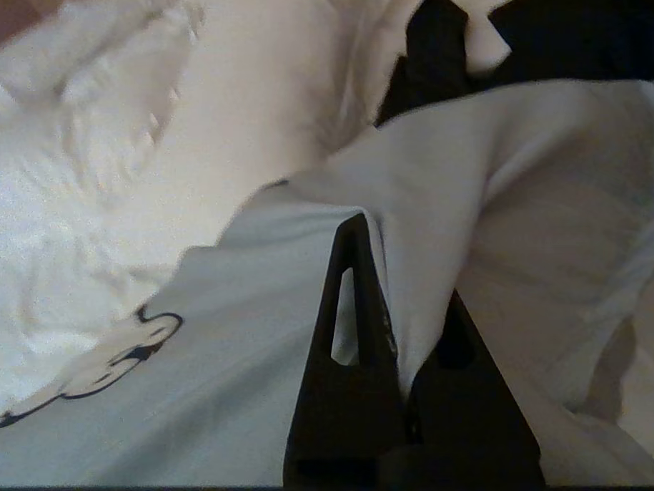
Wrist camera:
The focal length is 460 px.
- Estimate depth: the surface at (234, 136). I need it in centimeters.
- 75 cm
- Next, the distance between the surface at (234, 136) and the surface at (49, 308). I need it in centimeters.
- 51 cm
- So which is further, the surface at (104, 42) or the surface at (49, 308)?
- the surface at (104, 42)
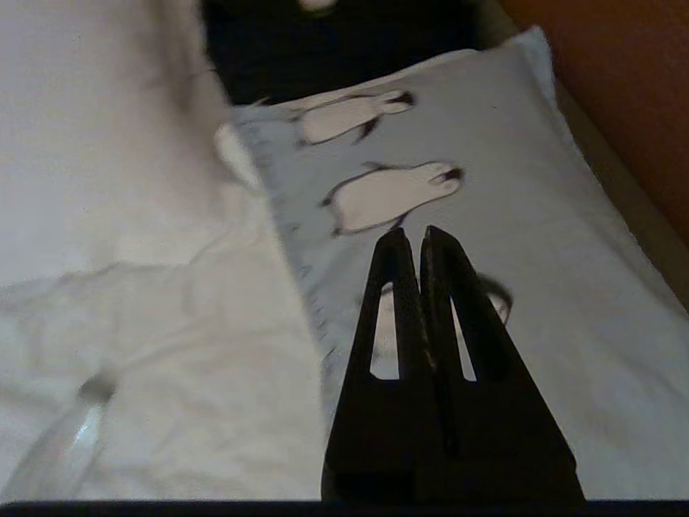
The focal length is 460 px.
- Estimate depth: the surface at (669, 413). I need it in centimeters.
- 32 cm
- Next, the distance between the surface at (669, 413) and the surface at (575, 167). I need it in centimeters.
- 24 cm
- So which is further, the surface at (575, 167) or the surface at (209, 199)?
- the surface at (209, 199)
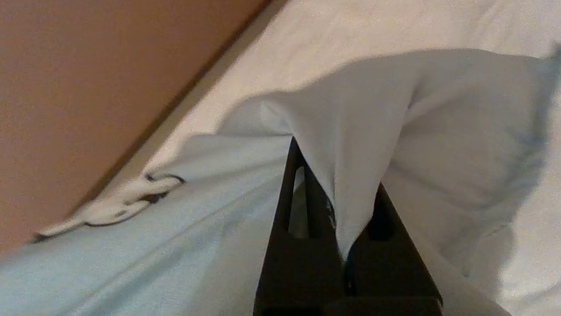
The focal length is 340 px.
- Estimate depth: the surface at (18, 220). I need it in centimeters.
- 126 cm
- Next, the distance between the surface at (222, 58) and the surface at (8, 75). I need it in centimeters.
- 87 cm
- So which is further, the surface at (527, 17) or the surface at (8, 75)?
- the surface at (8, 75)
